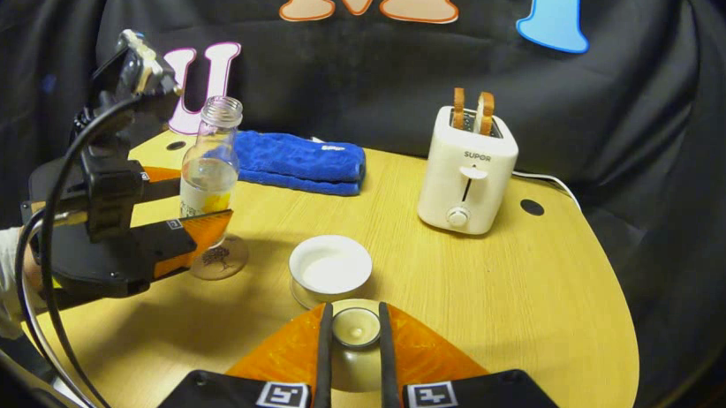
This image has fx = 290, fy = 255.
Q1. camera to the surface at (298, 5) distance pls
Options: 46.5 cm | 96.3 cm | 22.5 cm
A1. 46.5 cm

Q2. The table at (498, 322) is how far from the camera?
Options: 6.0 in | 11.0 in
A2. 11.0 in

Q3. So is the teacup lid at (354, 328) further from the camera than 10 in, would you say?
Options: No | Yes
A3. No

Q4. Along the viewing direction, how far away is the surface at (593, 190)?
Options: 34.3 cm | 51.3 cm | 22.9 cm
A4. 51.3 cm

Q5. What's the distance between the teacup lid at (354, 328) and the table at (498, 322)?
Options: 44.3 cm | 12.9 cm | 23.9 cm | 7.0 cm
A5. 23.9 cm

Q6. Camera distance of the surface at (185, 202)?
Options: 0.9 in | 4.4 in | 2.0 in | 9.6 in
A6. 9.6 in

